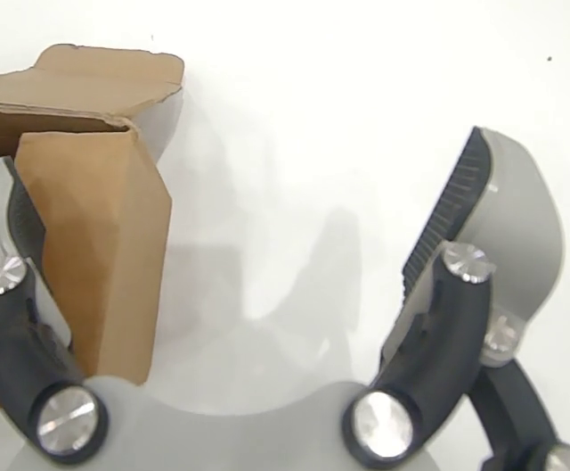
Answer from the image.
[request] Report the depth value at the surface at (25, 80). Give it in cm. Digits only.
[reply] 14.2
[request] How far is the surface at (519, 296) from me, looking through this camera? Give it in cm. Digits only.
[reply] 8.4
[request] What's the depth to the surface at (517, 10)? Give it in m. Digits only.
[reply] 0.262
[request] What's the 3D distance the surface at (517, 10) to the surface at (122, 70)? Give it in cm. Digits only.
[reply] 24.2
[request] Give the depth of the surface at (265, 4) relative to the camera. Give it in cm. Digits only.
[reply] 23.8
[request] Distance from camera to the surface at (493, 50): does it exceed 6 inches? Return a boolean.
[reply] True
